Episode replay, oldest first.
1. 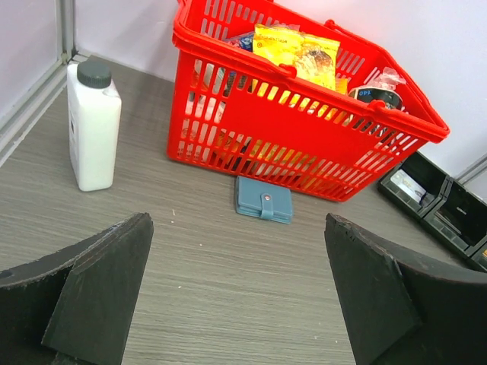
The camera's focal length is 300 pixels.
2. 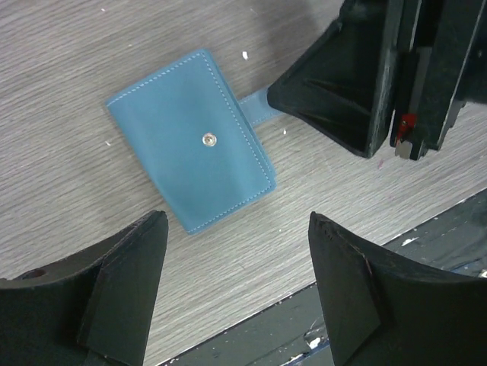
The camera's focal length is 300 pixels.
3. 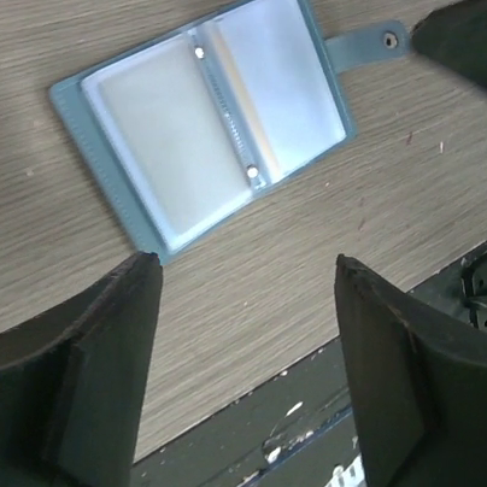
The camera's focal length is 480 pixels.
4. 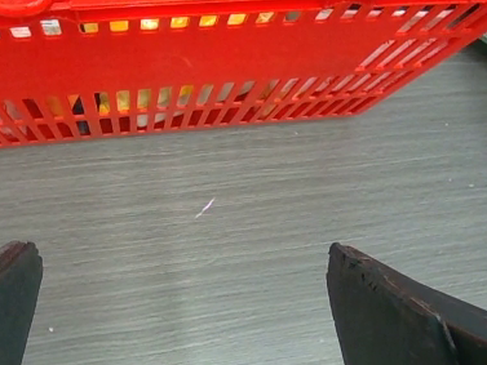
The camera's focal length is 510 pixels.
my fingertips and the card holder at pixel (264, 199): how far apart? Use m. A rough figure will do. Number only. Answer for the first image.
0.37
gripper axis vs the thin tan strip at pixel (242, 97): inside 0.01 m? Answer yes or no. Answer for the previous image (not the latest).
no
